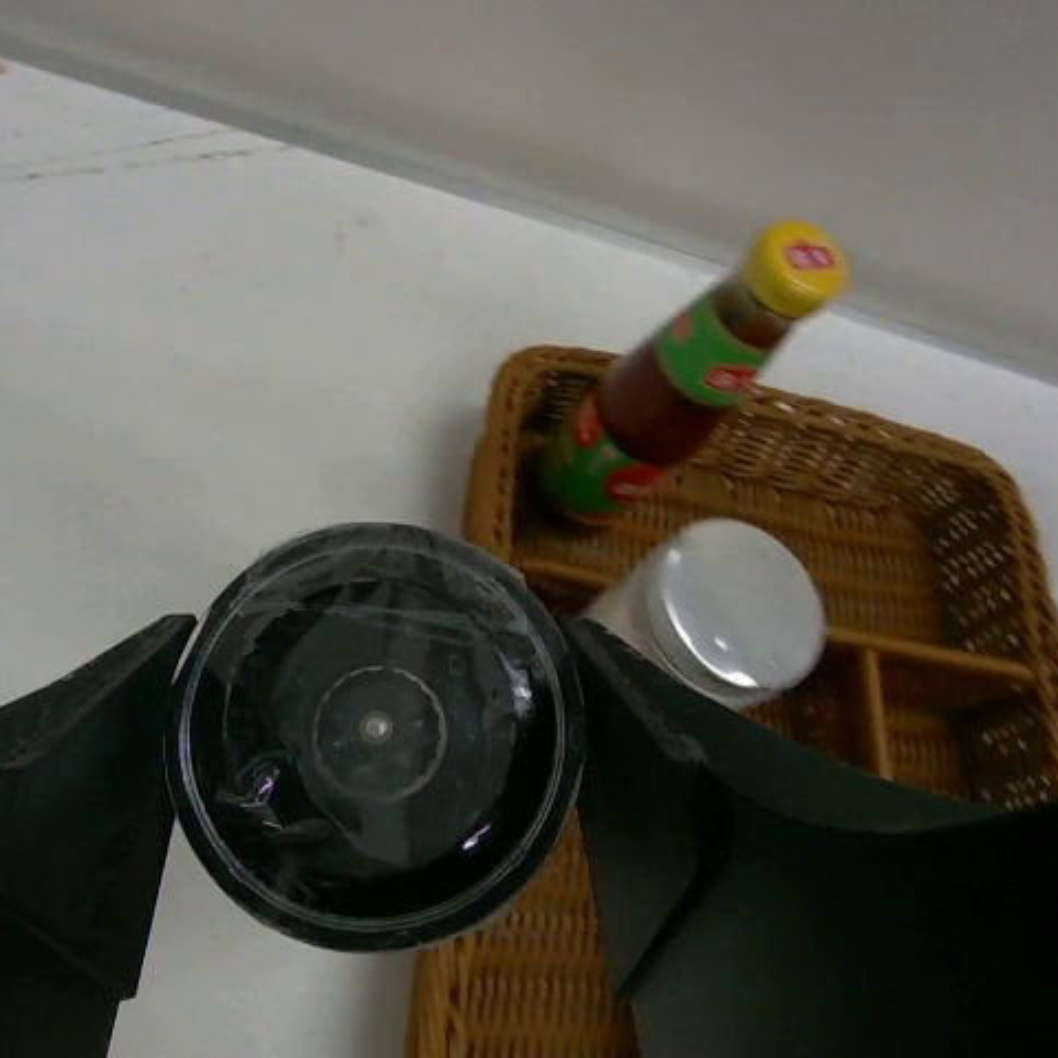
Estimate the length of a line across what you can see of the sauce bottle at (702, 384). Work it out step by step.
Real size ~ 4.1 cm
Endpoints: (657, 334), (728, 413)
Size in the image = sqrt((728 - 657)**2 + (413 - 334)**2) = 106 px
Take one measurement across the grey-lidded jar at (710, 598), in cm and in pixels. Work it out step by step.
Real size ~ 6.0 cm
Endpoints: (651, 556), (811, 669)
Size in the image = sqrt((811 - 651)**2 + (669 - 556)**2) = 196 px
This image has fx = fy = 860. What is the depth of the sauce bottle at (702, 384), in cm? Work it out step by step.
Depth = focal length * real size / size in the image = 860 * 4.1 / 106 = 33.3 cm
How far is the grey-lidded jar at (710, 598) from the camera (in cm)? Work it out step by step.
Depth = focal length * real size / size in the image = 860 * 6.0 / 196 = 26.3 cm
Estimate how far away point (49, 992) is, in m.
0.09
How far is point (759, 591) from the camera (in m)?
0.27
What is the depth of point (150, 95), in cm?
53.3
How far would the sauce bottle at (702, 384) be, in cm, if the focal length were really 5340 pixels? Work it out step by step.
Depth = focal length * real size / size in the image = 5340 * 4.1 / 106 = 206.5 cm
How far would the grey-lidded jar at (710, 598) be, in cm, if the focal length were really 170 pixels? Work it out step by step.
Depth = focal length * real size / size in the image = 170 * 6.0 / 196 = 5.2 cm
